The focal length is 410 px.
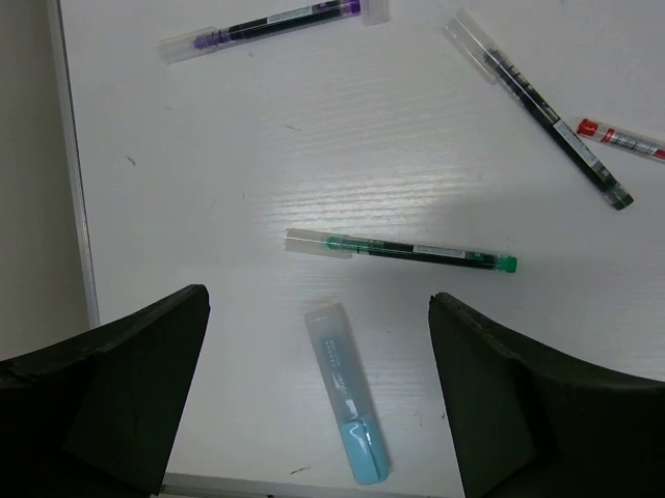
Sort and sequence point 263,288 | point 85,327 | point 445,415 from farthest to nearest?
point 85,327 > point 263,288 > point 445,415

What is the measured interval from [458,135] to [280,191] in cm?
11.7

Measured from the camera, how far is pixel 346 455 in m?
0.275

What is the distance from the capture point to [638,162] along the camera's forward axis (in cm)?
21.5

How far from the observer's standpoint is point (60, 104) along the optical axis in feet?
1.054

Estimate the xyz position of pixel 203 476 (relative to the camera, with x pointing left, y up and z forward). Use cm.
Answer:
(9.9, -17.2, 31.0)

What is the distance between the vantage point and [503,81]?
0.228m

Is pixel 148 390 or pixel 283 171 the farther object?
pixel 283 171

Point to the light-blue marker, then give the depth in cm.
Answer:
(345, 399), 26.3 cm

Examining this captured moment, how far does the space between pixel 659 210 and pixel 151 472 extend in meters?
0.259

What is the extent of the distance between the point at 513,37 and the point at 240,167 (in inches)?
7.18

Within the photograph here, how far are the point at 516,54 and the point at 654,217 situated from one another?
11.5 cm

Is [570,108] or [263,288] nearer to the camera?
[570,108]

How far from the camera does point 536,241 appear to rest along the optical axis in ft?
0.760

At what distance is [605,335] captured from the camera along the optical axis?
0.227 meters

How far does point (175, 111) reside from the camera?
0.286 meters

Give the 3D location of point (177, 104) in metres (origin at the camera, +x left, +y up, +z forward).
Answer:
(0.109, 0.104, 0.285)

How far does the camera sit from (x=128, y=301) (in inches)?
12.28
